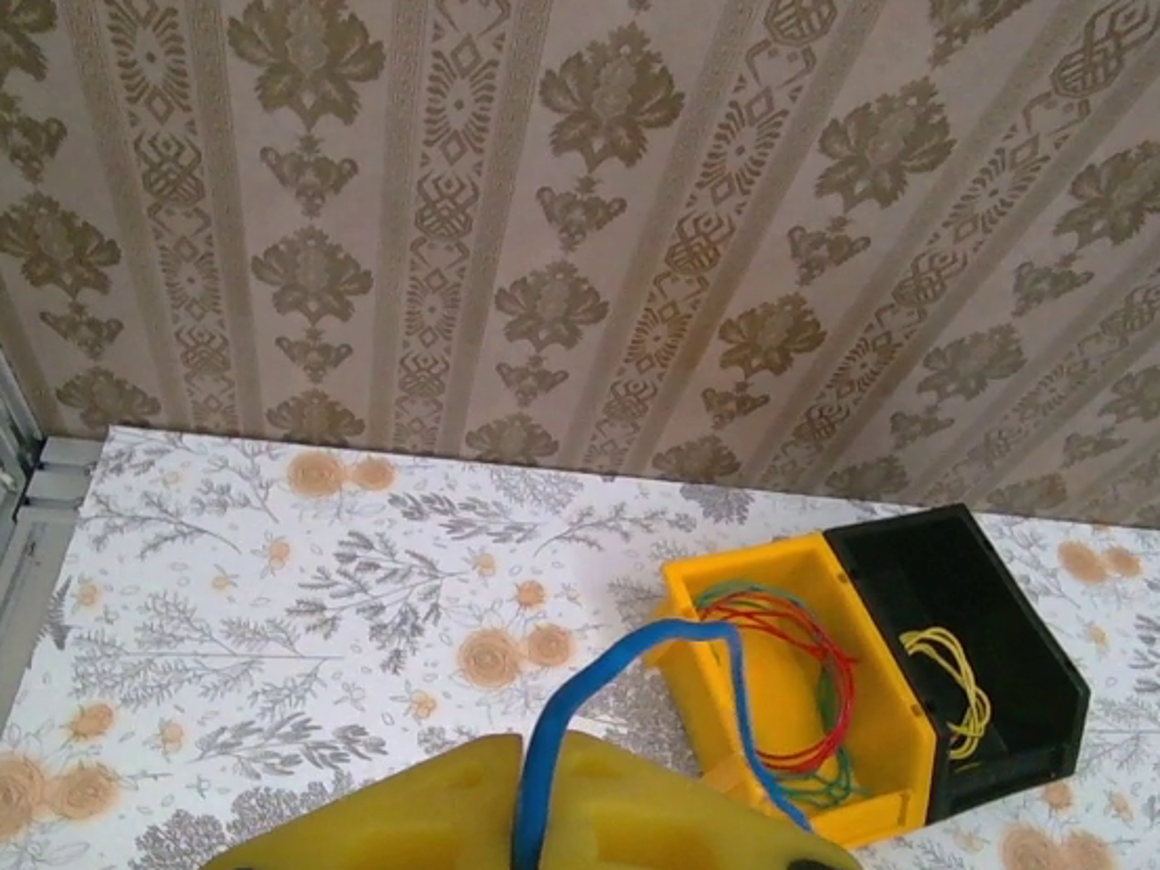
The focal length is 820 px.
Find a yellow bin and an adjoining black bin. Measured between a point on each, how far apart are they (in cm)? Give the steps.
Yellow bin: pixel (890, 741), depth ≈ 48.6 cm
Adjoining black bin: pixel (924, 569), depth ≈ 60.1 cm
Offset in the image plane ≈ 11.9 cm
Depth offset = 60.1 - 48.6 = 11.5 cm
Total distance = √(offset in the image plane² + depth offset²) = √(11.9² + 11.5²) = 16.5 cm
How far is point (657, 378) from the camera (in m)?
0.55
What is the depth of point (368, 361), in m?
0.53
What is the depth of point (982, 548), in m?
0.55
